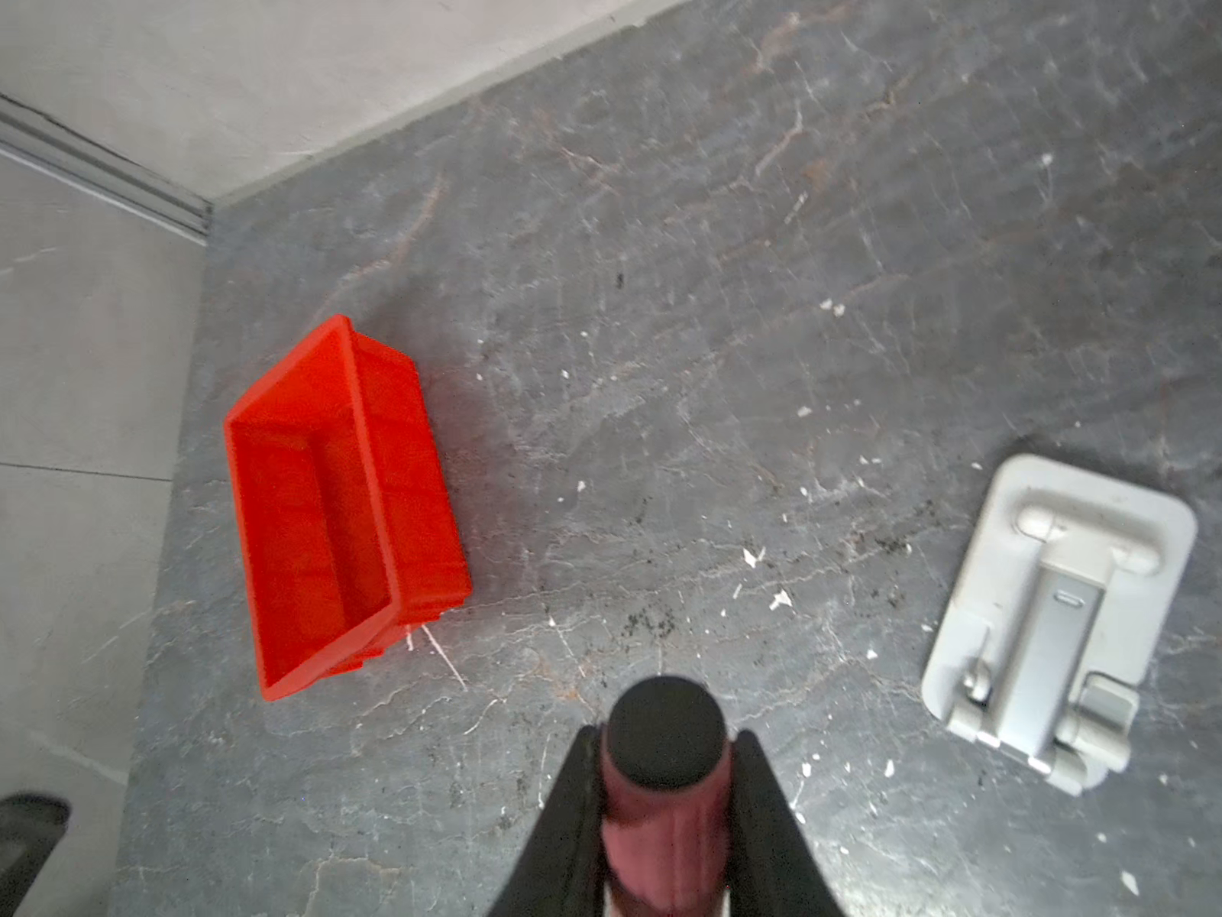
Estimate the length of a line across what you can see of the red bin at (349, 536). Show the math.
Real size ≈ 14.2 cm
Opposite edges: (238, 525), (441, 472)
Apparent size = √((441 − 238)² + (525 − 472)²) = 210 px
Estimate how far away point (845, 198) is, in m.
0.273
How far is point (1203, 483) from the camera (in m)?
0.200
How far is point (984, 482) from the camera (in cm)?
22.9
